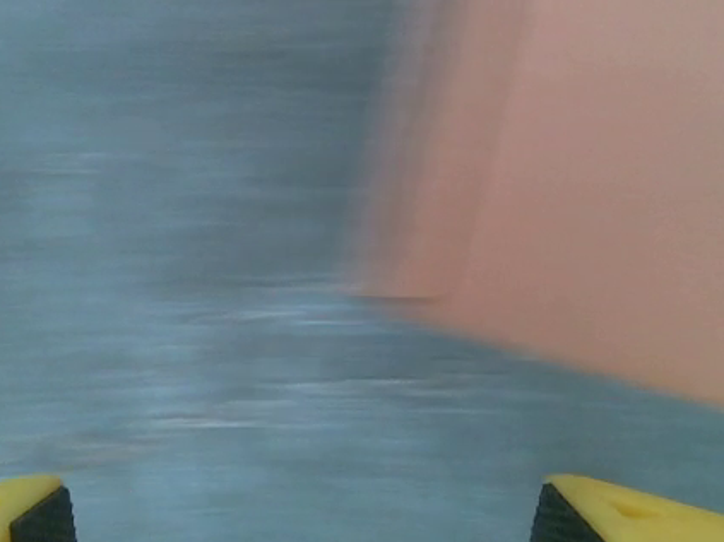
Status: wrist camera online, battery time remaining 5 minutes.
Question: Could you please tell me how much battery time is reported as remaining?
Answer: 5 minutes.

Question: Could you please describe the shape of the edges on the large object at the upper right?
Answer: Fairly straight, meeting at a corner.

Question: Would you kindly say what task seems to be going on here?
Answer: The gripper seems to be moving over a surface near an object, but the photo is too blurry to tell the exact task.

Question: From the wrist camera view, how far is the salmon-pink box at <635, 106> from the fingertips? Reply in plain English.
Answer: Looks like 9.2 cm.

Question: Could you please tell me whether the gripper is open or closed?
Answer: It is open.

